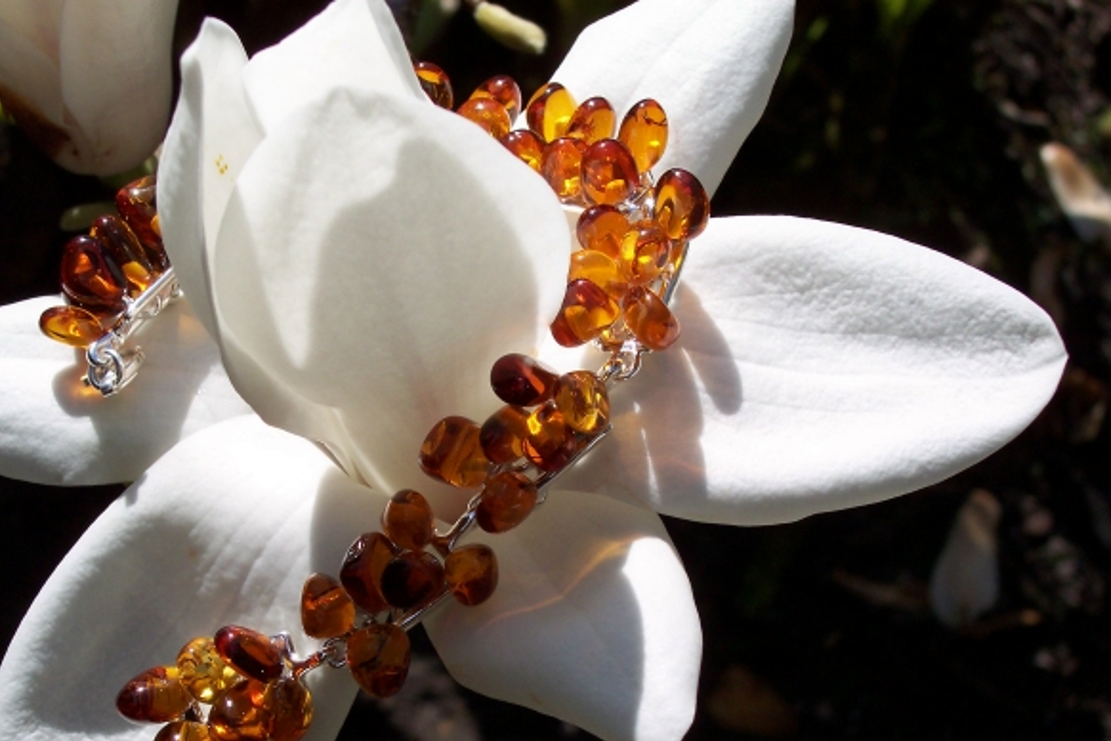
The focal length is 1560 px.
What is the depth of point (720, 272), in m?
0.199
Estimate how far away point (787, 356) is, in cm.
19.3
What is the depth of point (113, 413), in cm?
20.0
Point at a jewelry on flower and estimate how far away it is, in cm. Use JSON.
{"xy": [455, 447], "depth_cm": 18.2}
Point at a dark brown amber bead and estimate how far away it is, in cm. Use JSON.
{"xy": [367, 570], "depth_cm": 18.4}
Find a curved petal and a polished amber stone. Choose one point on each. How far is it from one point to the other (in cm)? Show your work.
Curved petal: pixel (821, 375), depth ~ 19.1 cm
Polished amber stone: pixel (241, 720), depth ~ 18.6 cm
Gap across the image ~ 8.2 cm
Depth gap = 19.1 - 18.6 = 0.5 cm
Total distance = sqrt(gap across the image**2 + depth gap**2) = sqrt(8.2**2 + 0.5**2) = 8.2 cm
